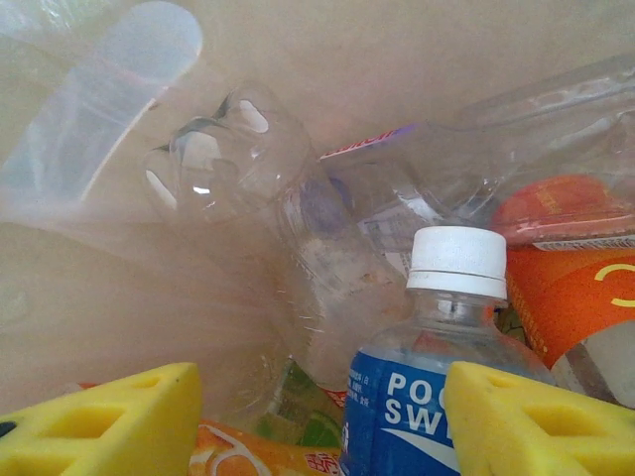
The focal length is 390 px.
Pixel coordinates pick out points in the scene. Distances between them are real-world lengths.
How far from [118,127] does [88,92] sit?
0.01 m

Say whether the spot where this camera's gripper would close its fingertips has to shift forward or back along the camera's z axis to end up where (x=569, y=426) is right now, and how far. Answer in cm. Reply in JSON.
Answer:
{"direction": "back", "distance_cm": 2.3}

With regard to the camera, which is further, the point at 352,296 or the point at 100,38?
the point at 352,296

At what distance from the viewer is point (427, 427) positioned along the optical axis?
0.311 ft

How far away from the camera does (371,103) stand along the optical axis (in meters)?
0.17

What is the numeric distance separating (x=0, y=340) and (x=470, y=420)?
0.450ft

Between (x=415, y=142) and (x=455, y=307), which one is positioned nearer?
(x=455, y=307)

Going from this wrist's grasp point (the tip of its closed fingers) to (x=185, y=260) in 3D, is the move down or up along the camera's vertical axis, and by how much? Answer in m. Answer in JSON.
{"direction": "up", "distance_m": 0.024}

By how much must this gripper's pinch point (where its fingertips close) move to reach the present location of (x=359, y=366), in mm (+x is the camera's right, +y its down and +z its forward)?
(11, 4, 22)

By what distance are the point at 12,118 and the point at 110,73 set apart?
0.100ft

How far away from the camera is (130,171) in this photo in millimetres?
143

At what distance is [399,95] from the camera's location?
16.1cm

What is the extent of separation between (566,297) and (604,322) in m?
0.01

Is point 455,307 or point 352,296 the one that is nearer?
point 455,307

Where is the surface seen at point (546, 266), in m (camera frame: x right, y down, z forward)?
(0.080, 0.011, 0.137)

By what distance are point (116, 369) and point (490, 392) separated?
0.14m

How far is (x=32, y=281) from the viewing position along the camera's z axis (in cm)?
12.8

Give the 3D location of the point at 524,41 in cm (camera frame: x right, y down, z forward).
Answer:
(6.7, -6.4, 12.6)

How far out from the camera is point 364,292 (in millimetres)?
145

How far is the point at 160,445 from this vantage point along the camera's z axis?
7.1 centimetres

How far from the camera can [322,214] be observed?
145mm

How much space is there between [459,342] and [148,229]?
122 mm

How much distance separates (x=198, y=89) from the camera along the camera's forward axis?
141 millimetres

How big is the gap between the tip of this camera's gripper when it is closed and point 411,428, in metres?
0.03

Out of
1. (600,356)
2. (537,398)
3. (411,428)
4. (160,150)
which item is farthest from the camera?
(160,150)

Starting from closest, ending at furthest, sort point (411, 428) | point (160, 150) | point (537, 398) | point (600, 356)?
point (537, 398) < point (411, 428) < point (600, 356) < point (160, 150)

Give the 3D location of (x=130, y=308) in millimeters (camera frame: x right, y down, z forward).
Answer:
(-77, 30, 155)
